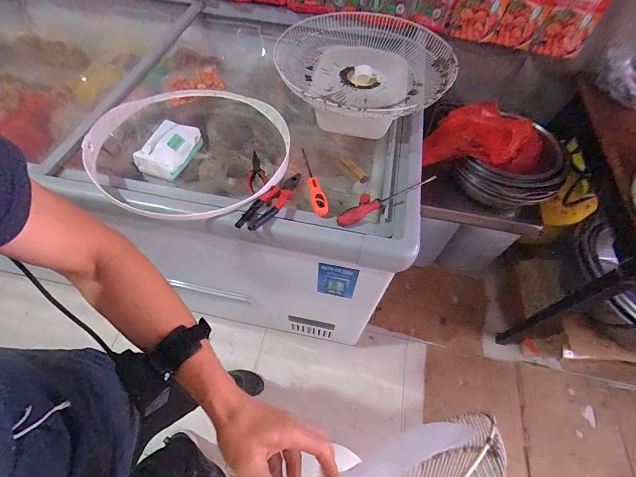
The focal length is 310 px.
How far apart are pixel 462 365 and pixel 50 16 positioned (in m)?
2.10

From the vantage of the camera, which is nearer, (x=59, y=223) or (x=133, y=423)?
(x=59, y=223)

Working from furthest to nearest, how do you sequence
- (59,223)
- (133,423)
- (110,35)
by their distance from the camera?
(110,35)
(133,423)
(59,223)

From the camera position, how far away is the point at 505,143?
93.6cm

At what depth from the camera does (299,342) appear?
1.29m

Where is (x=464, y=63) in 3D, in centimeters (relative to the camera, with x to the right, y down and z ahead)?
(55.5, -66.3, 119.3)

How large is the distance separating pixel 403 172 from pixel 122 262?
2.267ft

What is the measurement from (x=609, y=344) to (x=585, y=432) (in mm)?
337

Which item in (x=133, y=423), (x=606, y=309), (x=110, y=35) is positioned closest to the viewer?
(x=133, y=423)

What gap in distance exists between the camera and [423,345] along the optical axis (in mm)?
1298

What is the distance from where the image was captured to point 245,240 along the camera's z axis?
2.310 ft

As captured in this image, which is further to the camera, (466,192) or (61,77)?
(61,77)

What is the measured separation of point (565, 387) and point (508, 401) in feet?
0.74

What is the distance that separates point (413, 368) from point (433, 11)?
1.28 metres

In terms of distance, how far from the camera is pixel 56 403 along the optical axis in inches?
14.12

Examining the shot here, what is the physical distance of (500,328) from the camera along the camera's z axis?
4.297 feet

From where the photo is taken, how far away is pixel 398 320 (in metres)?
1.37

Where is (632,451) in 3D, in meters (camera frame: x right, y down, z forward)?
(1.107, 0.750, 1.109)

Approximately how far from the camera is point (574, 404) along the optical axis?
118.9cm

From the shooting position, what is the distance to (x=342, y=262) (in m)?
0.70

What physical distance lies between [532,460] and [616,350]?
19.22 inches

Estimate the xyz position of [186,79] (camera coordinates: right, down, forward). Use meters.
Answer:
(-0.373, -0.450, 0.893)

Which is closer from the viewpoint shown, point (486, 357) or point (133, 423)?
point (133, 423)
